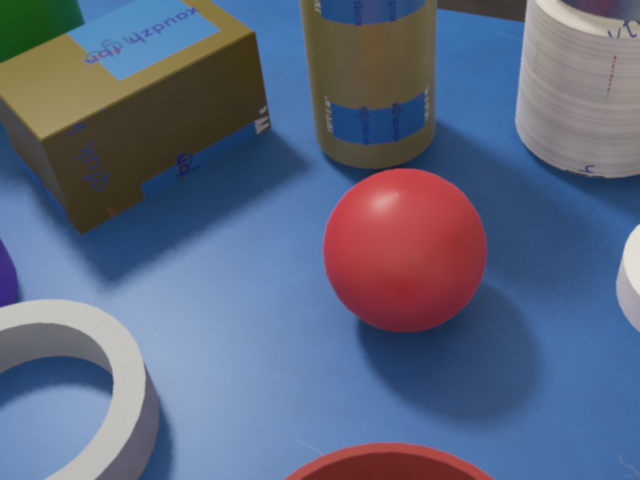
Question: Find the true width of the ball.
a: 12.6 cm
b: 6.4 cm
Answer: b

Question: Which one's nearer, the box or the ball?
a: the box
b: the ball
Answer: b

